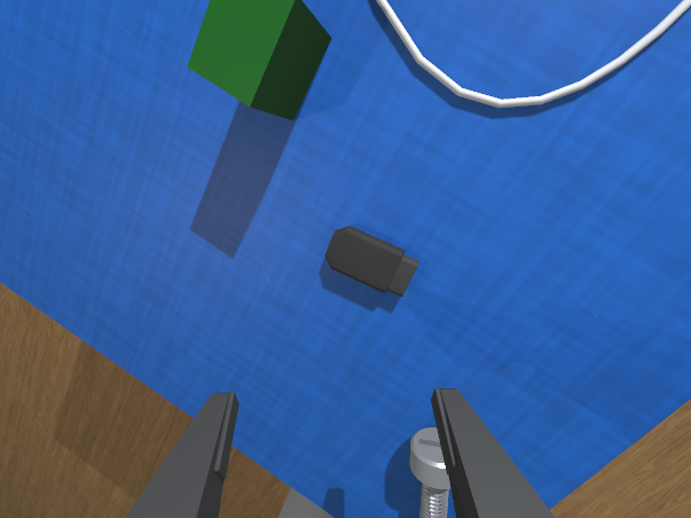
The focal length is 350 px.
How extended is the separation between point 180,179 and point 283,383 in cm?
14.7

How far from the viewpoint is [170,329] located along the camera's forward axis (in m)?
0.24

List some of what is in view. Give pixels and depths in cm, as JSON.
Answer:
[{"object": "bolt", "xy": [431, 500], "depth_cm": 20.2}, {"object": "plug", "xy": [370, 260], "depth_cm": 18.8}, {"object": "block", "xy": [258, 41], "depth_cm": 13.8}]

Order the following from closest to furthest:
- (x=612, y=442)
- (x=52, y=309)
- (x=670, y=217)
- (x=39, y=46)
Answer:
(x=670, y=217) → (x=612, y=442) → (x=39, y=46) → (x=52, y=309)

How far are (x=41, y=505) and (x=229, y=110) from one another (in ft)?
8.45

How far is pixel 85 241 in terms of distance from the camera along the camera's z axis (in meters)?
0.24

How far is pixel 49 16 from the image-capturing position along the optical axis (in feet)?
0.68

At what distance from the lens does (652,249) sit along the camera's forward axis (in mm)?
167

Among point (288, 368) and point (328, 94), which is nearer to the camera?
point (328, 94)

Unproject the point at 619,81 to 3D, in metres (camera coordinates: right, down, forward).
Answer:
(0.115, -0.074, 0.154)

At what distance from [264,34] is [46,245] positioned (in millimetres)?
236

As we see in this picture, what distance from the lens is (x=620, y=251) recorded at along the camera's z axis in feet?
0.56

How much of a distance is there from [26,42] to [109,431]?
1.75 metres

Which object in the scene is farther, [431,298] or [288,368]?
[288,368]

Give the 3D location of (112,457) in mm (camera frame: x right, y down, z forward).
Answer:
(-1041, 888, 1512)

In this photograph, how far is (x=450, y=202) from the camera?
0.595ft

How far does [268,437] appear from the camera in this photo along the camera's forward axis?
0.817ft

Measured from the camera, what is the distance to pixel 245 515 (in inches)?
55.16
